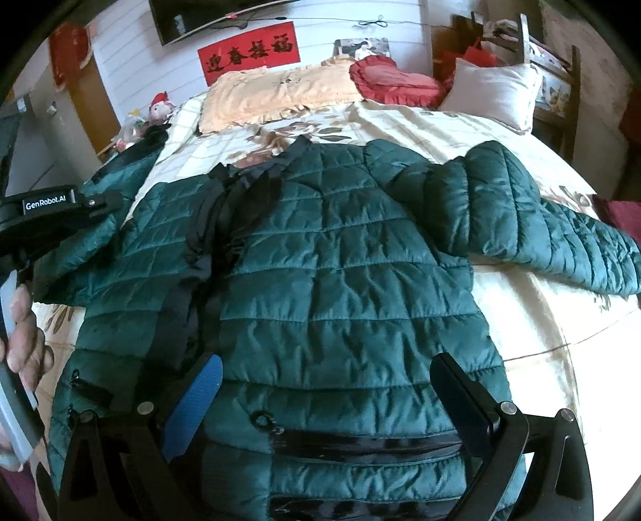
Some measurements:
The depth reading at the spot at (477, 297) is 7.3 inches.
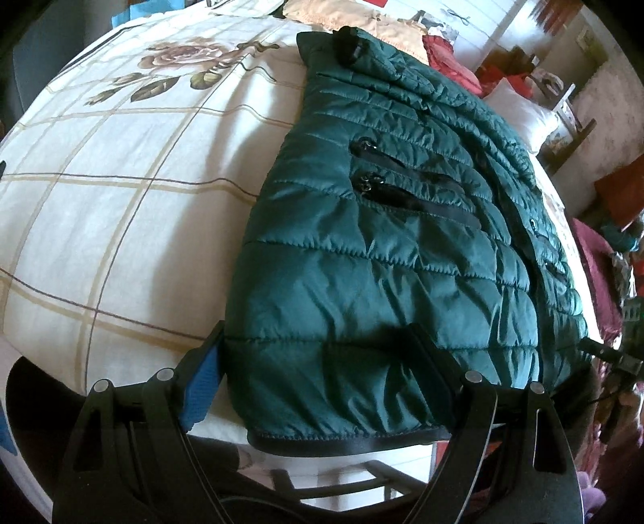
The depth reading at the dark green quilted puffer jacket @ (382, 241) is 4.9 inches.
